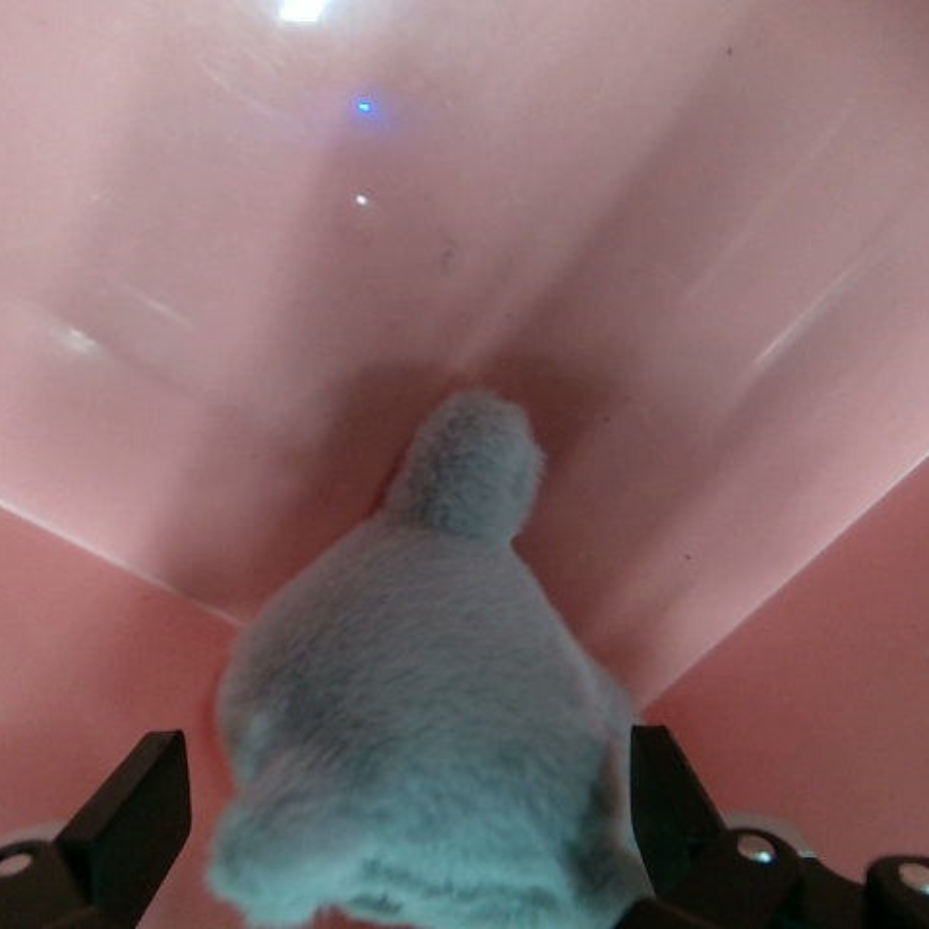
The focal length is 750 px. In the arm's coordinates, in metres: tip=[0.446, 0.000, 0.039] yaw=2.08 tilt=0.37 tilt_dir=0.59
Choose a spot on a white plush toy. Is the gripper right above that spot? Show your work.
White plush toy: at (426, 736)
Going straight down, the gripper lands at: (412, 602)
Error right in the image ~ 0.004 m
Error up in the image ~ 0.028 m (measured parallel to the ground, though from here the point appears below the landing spot)
Image right, in the arm's axes = (cos(yaw), sin(yaw)) = (cos(2.08), sin(2.08)) = (-0.487, 0.873)
Image up, in the arm's axes = (-sin(yaw), cos(yaw)) = (-0.873, -0.487)
Move = error right * image right + error up * image up = 0.004 * (-0.487, 0.873) + 0.028 * (-0.873, -0.487) = (-0.026, -0.010) m
Goal = tip + move = (0.446, 0.000) + (-0.026, -0.010) = (0.420, -0.010) m
Distance to move = sqrt((-0.026)**2 + (-0.010)**2) = 0.028 m
Lined up (within 0.02 m)? 0.028 >= 0.02, so no
